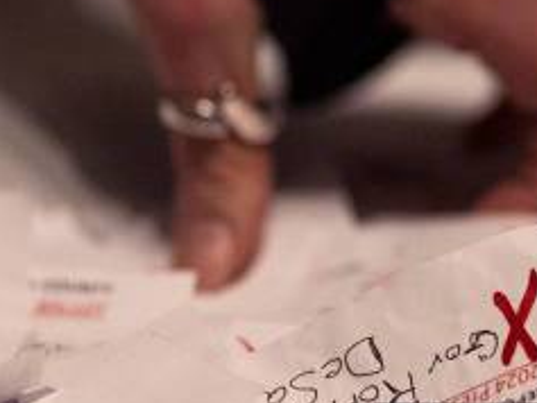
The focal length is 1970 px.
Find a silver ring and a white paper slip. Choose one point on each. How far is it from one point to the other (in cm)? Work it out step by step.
Silver ring: at (223, 118), depth: about 39.0 cm
White paper slip: at (431, 347), depth: about 30.8 cm
Offset across the image: about 5.5 cm
Depth offset = 39.0 - 30.8 = 8.2 cm
Distance = sqrt(offset across the image^2 + depth offset^2) = sqrt(5.5^2 + 8.2^2) = 9.9 cm
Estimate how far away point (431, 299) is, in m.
0.309
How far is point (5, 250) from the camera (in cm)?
37.3
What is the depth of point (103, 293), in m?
0.354
